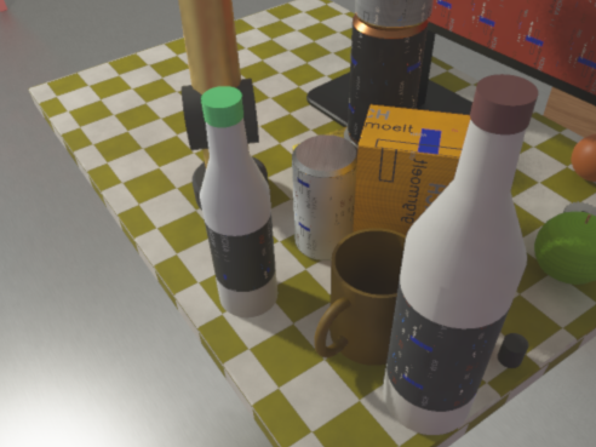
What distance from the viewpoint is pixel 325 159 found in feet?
1.816

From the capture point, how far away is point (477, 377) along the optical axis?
16.86 inches

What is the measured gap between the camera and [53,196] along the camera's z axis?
187.0 centimetres

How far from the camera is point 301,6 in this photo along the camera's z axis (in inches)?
42.85

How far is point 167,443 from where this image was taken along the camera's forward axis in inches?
49.04

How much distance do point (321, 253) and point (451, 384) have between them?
0.227 meters

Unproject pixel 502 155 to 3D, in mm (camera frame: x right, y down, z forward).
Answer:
(107, -35, 307)

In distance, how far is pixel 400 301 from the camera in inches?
15.97

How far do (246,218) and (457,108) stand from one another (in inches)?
17.69

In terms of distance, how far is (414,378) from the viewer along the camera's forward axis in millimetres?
431

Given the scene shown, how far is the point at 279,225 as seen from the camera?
0.665m

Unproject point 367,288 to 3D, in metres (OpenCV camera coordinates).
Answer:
(0.069, 0.065, 0.570)
